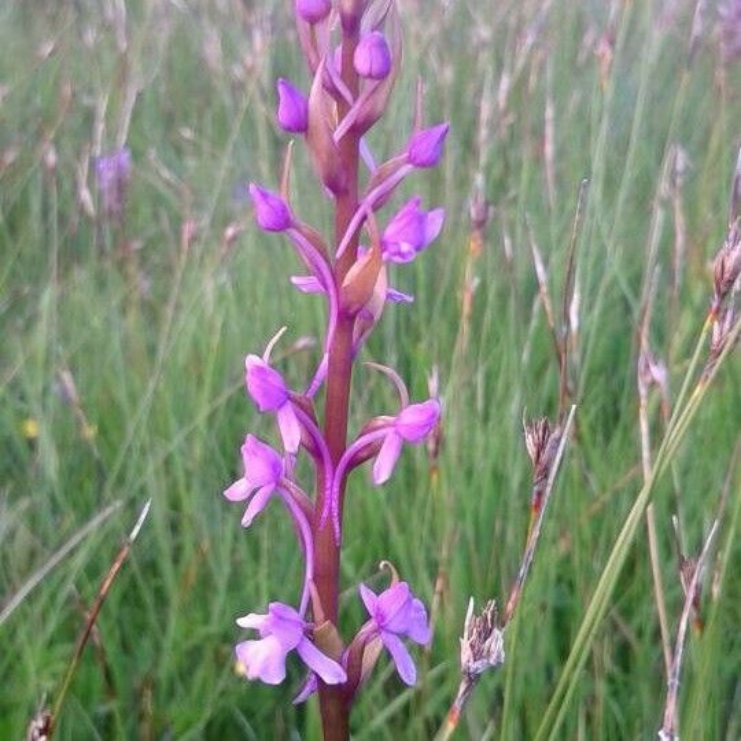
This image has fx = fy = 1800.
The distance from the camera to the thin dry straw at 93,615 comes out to 32 centimeters.
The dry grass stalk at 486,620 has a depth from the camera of 28 centimeters.
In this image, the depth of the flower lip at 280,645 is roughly 29 centimeters.
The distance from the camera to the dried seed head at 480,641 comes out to 28 centimeters.
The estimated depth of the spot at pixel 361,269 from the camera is 29 centimeters.
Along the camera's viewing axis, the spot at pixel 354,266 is 29 centimeters out.
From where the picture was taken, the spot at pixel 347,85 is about 29 centimeters away.
